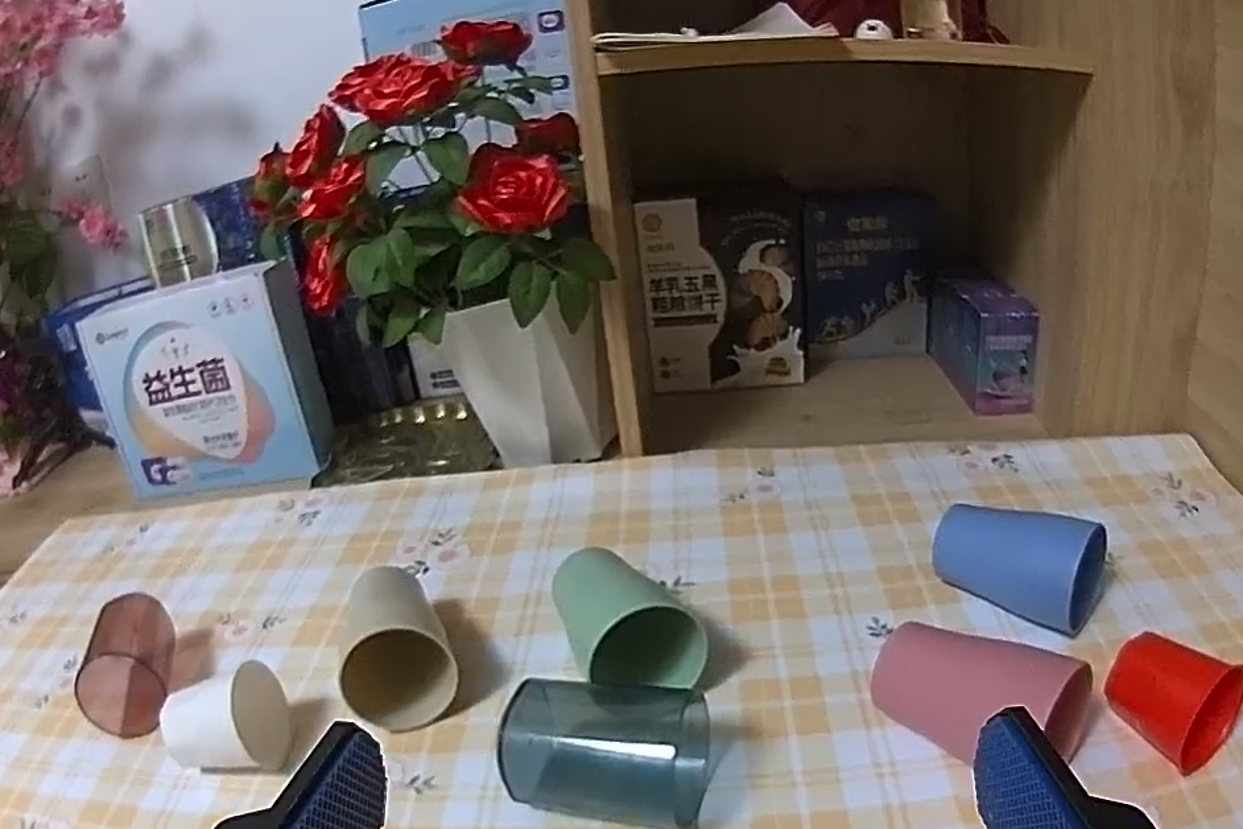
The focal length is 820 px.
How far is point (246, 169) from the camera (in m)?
0.94
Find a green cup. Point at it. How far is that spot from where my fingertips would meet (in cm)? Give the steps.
Where the fingertips would meet: at (679, 743), depth ≈ 12.9 cm
Green cup: at (602, 585), depth ≈ 47.1 cm
Ahead = object depth - fingertip depth = 47.1 - 12.9 = 34.2 cm
Right of the fingertips ≈ -4.1 cm
Down from the fingertips ≈ 0.2 cm
Straight-line distance = sqrt(ahead^2 + right^2 + down^2) = sqrt(34.2^2 + (-4.1)^2 + 0.2^2) = 34.4 cm
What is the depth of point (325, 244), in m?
0.63
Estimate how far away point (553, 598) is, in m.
0.52
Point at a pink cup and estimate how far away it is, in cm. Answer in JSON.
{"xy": [938, 680], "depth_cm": 39.5}
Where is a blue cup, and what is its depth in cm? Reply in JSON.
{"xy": [1033, 566], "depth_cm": 47.1}
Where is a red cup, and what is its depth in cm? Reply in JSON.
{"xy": [1173, 692], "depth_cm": 36.4}
